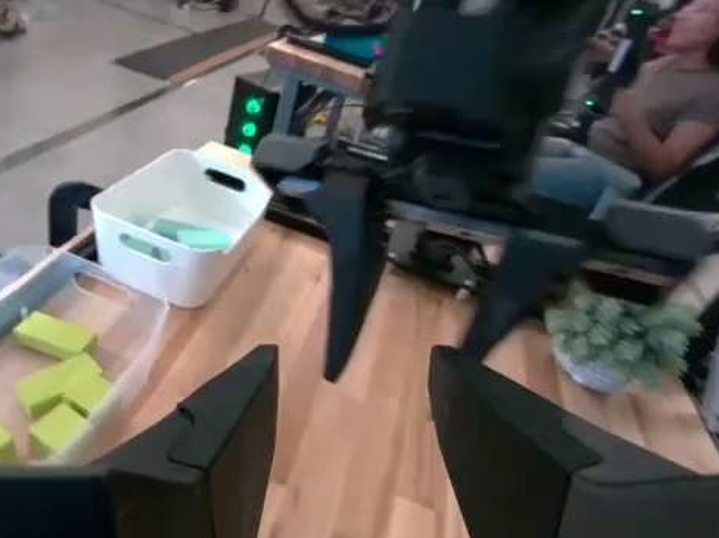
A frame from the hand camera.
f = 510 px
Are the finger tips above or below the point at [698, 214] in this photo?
In the photo, the finger tips are below the point at [698, 214].

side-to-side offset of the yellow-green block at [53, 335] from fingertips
Taken left-right from the claw, the yellow-green block at [53, 335] is located 23.4cm to the left.

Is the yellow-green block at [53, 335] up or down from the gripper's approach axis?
In the tool frame, pointing straight at the yellow-green block at [53, 335] requires the gripper to move down.

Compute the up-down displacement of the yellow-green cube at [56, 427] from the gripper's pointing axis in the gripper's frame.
To bring the jaws onto the yellow-green cube at [56, 427] vertically in the wrist view, the gripper should travel 15.5cm down.

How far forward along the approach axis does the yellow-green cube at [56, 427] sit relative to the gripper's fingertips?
In the gripper's forward direction, the gap from the tips to the yellow-green cube at [56, 427] measures 19.3cm.

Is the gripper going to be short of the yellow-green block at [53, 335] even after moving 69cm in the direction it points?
no

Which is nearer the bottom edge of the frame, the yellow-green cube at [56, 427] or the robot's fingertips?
The yellow-green cube at [56, 427] is closer to the bottom edge than the robot's fingertips.

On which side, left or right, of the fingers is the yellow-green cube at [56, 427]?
To center on the yellow-green cube at [56, 427], the arm must translate left.

